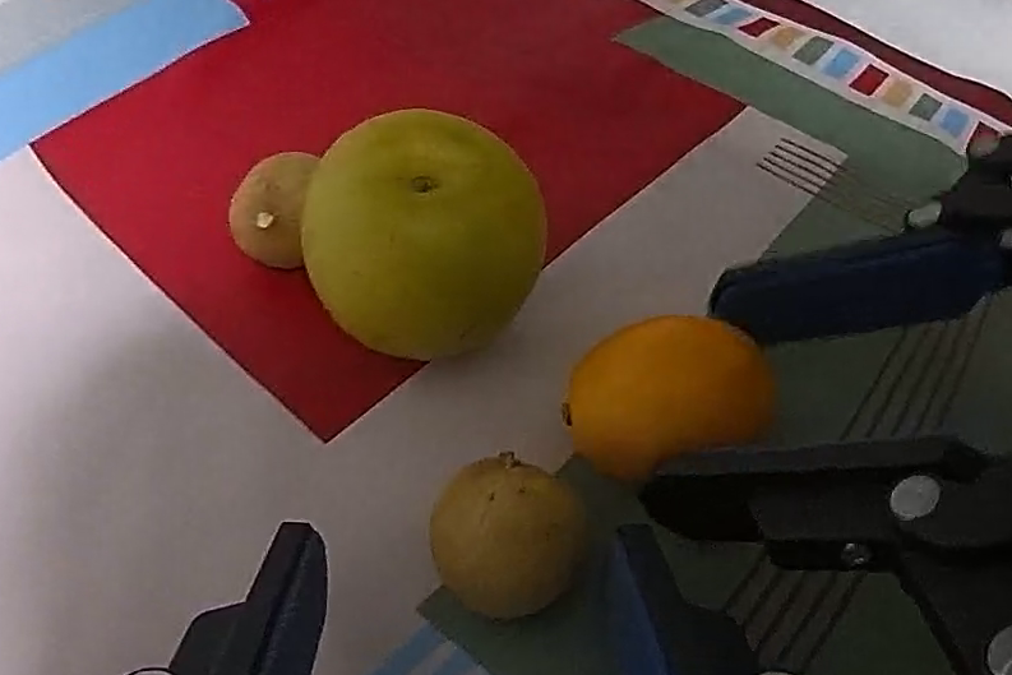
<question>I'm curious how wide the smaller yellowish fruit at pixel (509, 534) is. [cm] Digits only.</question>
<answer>2.5</answer>
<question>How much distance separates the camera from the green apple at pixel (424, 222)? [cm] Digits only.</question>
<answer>13.8</answer>
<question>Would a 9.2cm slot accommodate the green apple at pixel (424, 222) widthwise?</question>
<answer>Yes</answer>
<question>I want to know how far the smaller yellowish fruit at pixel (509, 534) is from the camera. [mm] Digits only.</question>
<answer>118</answer>
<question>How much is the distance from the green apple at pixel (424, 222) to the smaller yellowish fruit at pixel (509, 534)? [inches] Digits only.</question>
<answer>2.2</answer>
